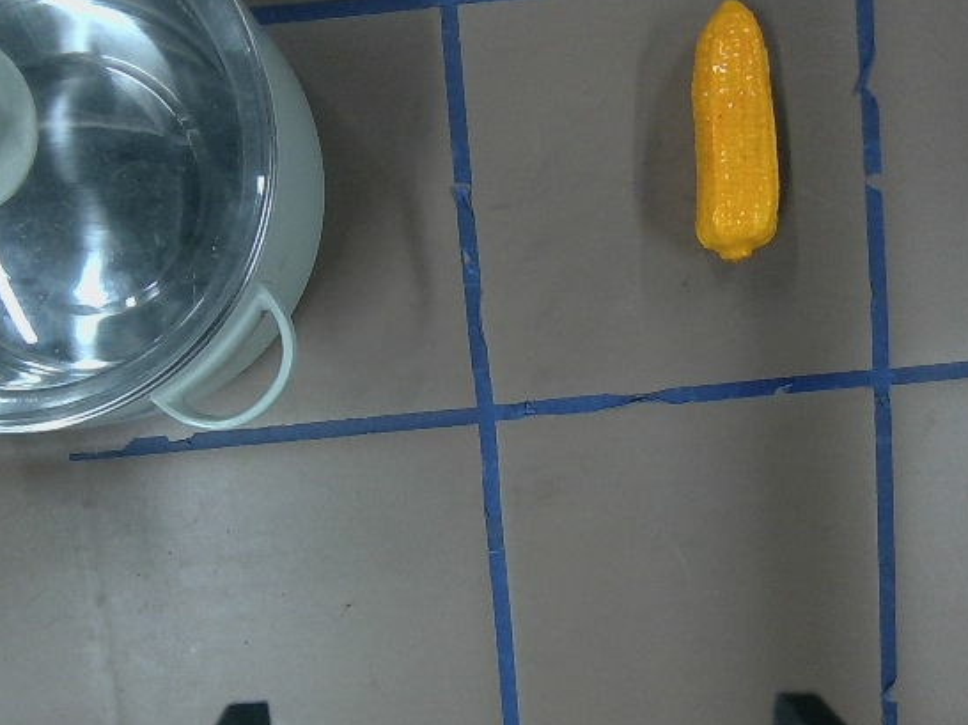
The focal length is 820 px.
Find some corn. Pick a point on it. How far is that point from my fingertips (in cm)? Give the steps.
Where the fingertips would meet: pixel (518, 722), depth ≈ 16.0 cm
Corn: pixel (733, 110), depth ≈ 43.4 cm
Forward = object depth − fingertip depth = 43.4 − 16.0 = 27.4 cm
Right of the fingertips ≈ 13.3 cm
Down from the fingertips ≈ -22.1 cm
Distance = √(forward² + right² + down²) = √(27.4² + 13.3² + (-22.1)²) = 37.6 cm
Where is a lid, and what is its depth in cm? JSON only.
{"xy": [80, 144], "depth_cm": 38.7}
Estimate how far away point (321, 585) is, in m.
0.497
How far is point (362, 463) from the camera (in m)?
0.489
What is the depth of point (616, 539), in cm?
49.6
